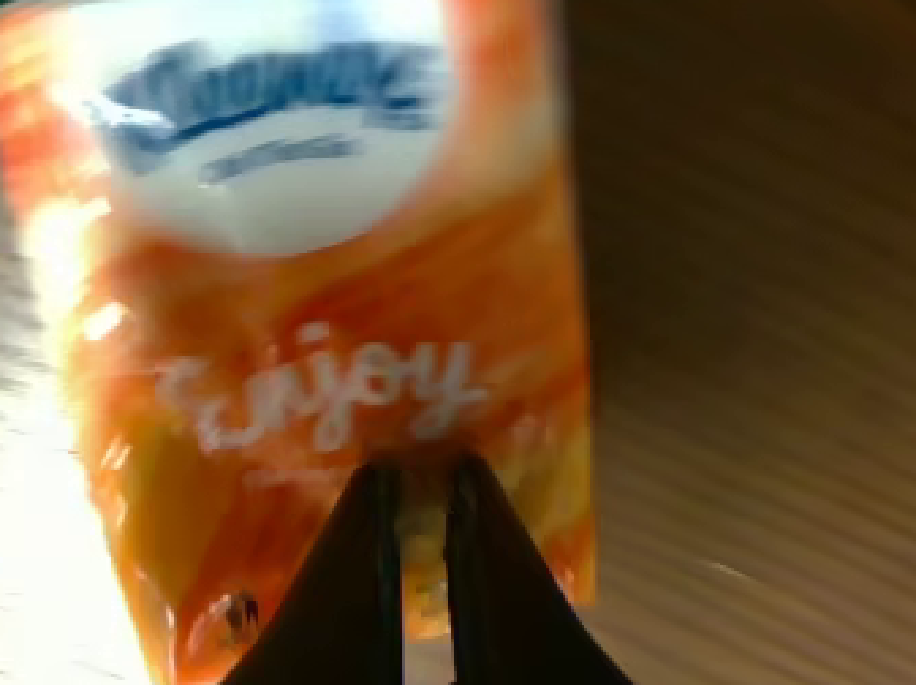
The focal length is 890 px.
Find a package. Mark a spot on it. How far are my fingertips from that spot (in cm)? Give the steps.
Where the fingertips would meet: at (406, 540), depth ≈ 9.5 cm
Package: at (273, 120), depth ≈ 8.5 cm
Ahead = object depth − fingertip depth = 8.5 − 9.5 = -1.0 cm
Right of the fingertips ≈ -1.3 cm
Down from the fingertips ≈ -4.4 cm
Straight-line distance = √(ahead² + right² + down²) = √((-1.0)² + (-1.3)² + (-4.4)²) = 4.7 cm
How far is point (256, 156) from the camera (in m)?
0.085
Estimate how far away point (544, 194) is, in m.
0.091
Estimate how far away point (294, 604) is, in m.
0.065
